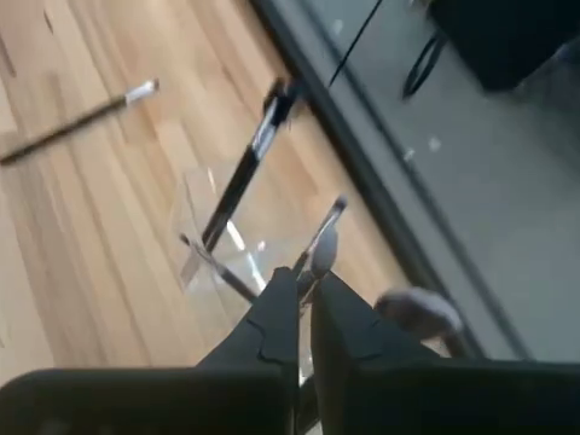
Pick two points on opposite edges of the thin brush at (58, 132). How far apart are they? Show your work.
True size ≈ 13.9 cm
Edge pixels: (0, 162), (158, 83)
Size in pixels = sqrt((158 - 0)^2 + (162 - 83)^2) = 177 px
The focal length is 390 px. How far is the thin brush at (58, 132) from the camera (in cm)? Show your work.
Distance = focal length * true size / size in pixels = 390 * 13.9 / 177 = 30.6 cm
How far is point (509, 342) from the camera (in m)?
1.51
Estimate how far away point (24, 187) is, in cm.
27.1
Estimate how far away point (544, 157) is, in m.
2.03
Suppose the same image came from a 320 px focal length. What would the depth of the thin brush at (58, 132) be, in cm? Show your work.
Distance = focal length * true size / size in pixels = 320 * 13.9 / 177 = 25.1 cm
